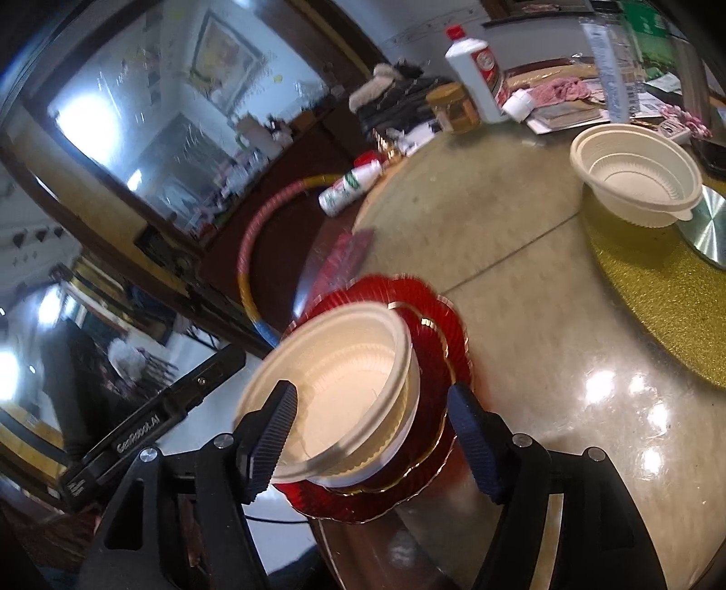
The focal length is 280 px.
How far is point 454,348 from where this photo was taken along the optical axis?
0.177 m

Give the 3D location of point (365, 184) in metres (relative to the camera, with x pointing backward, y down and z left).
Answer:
(-0.512, -0.252, 0.010)

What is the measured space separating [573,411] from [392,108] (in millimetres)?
655

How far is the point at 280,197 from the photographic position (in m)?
1.079

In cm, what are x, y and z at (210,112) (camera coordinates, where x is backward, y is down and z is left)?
(-88.9, -93.2, 74.8)

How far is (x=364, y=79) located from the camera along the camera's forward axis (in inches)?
45.70

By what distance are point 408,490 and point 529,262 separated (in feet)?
0.782

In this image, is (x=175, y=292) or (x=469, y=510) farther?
(x=175, y=292)

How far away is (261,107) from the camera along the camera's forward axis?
1.019 meters

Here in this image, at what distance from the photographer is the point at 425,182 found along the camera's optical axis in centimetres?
42.7

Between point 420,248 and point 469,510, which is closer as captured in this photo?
point 469,510

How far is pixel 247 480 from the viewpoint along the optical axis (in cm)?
6.6

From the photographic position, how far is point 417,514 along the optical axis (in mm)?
192

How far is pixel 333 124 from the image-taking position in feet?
3.796

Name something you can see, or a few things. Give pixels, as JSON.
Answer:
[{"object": "gold mat", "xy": [658, 295]}]

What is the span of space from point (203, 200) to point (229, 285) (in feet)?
1.387

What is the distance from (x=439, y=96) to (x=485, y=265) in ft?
1.018

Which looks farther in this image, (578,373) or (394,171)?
(394,171)
